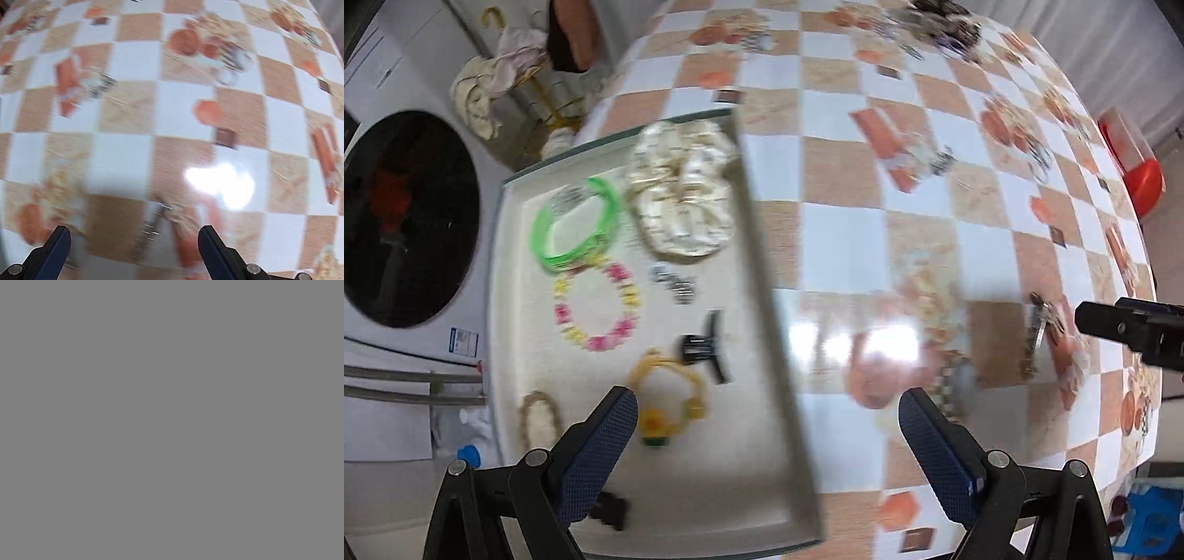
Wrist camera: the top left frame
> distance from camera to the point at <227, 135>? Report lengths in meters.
~0.208 m
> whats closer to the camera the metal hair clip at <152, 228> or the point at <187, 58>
the metal hair clip at <152, 228>
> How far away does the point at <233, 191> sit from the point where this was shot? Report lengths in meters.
~0.192 m
